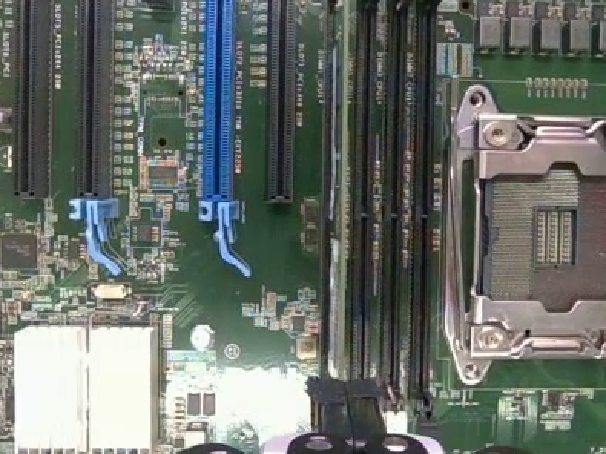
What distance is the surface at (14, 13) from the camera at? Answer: 19.6 cm
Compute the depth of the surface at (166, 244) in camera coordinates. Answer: 20.8 cm
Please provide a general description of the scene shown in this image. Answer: The image shows a close view of a green circuit board fitted with expansion slots, long memory slots, and a metal-framed socket on the right. A pale finned heat sink is mounted at the lower left. Part of a gripper is visible at the bottom edge.
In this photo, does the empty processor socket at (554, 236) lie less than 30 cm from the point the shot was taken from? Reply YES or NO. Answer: YES
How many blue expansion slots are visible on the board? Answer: One blue slot.
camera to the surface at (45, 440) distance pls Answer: 20.1 cm
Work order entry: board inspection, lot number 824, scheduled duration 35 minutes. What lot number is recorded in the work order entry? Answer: Lot number 824.
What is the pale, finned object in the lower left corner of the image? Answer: It is a heat sink.
